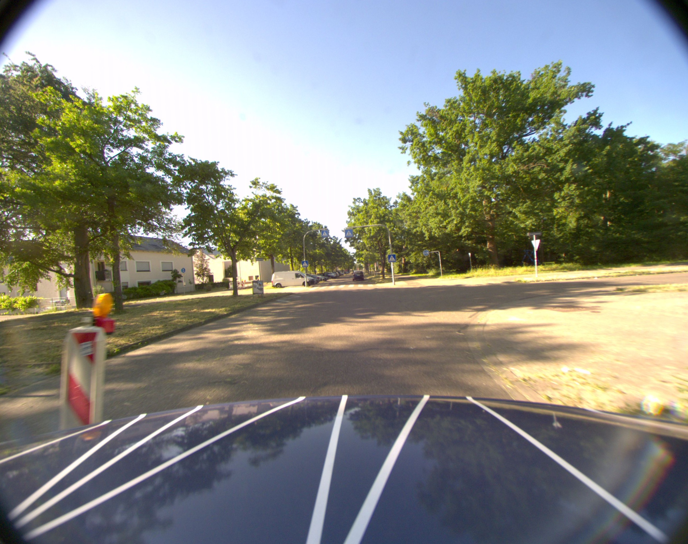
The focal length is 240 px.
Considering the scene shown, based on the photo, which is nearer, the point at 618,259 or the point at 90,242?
the point at 90,242

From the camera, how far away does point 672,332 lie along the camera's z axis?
4673mm

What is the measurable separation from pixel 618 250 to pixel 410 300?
2676 cm

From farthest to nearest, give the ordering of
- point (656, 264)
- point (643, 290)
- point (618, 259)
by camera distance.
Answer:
point (618, 259), point (656, 264), point (643, 290)

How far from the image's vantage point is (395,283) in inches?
1028

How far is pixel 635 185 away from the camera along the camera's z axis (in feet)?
89.3

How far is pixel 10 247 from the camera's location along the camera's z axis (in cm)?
1568

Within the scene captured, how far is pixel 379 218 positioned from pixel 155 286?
3205cm

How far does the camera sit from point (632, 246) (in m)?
23.0

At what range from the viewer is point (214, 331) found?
25.7 ft

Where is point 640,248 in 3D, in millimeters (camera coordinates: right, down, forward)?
(27521, -2472, 22513)

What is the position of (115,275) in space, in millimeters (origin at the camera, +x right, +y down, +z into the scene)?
(-11423, 56, 12010)

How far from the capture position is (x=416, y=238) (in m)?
34.4

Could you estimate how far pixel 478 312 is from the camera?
8166mm

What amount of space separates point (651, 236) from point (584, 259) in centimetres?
515

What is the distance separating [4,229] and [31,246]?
1.92 meters

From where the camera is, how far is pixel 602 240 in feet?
81.8

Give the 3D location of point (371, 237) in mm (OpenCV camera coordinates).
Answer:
(3214, -4538, 29310)

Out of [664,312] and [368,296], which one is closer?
[664,312]

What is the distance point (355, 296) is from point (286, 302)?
13.8 feet

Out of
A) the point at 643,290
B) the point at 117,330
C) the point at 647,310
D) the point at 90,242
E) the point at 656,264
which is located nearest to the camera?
the point at 647,310

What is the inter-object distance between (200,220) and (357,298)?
10.2 meters

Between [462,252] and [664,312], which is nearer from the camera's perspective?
[664,312]
